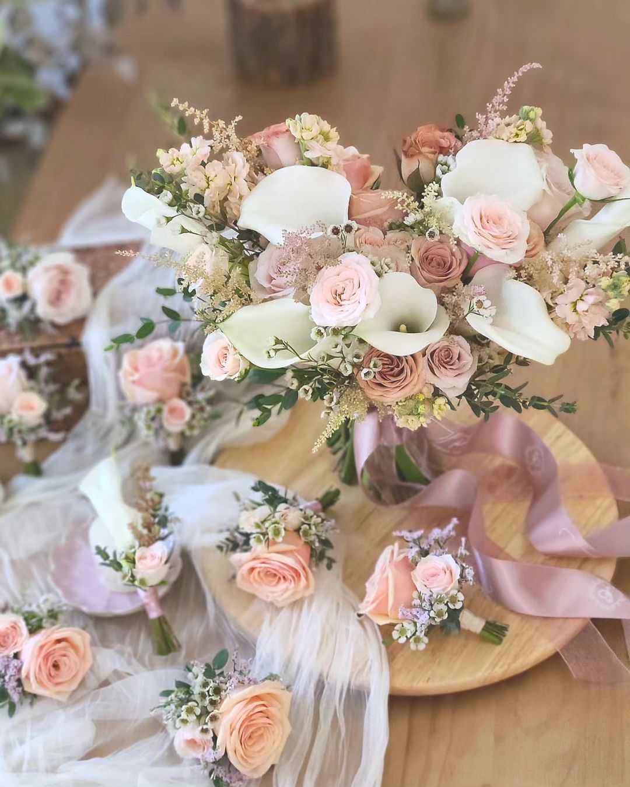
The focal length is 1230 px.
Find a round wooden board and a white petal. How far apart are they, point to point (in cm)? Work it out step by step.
Round wooden board: pixel (376, 534), depth ≈ 93.8 cm
White petal: pixel (295, 201), depth ≈ 78.6 cm
Offset in the image plane ≈ 23.8 cm
Depth offset = 93.8 - 78.6 = 15.2 cm
Straight-line distance = √(offset in the image plane² + depth offset²) = √(23.8² + 15.2²) = 28.2 cm
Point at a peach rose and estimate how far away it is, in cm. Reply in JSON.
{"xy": [254, 726], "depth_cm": 82.2}
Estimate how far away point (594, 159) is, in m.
0.75
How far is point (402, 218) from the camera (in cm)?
80.9
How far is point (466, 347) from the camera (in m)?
0.78
